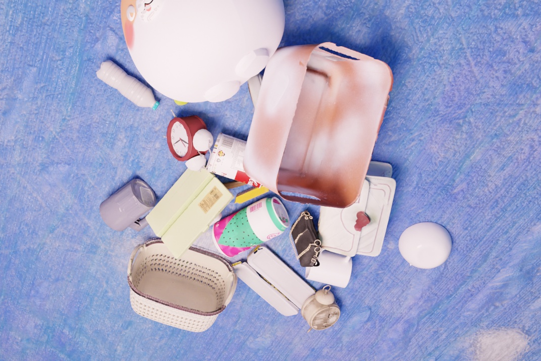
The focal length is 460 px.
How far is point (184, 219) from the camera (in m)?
0.981
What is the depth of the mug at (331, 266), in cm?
106.0
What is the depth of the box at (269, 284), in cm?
114.0
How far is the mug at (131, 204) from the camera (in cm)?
107.1
